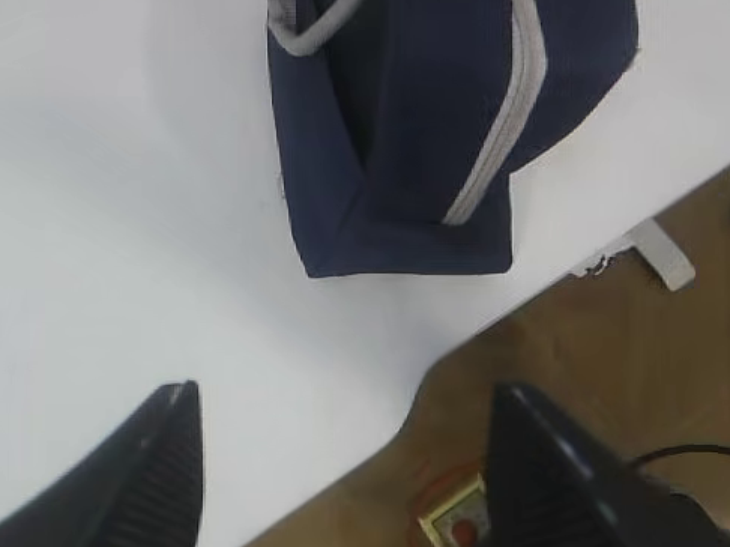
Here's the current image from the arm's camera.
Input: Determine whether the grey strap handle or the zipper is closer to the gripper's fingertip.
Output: The zipper.
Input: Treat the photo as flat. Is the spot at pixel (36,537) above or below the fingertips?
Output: Below.
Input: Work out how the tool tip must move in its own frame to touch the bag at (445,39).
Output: 4.2 cm right; 4.1 cm up; 21.0 cm forward.
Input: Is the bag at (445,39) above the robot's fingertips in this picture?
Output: Yes.
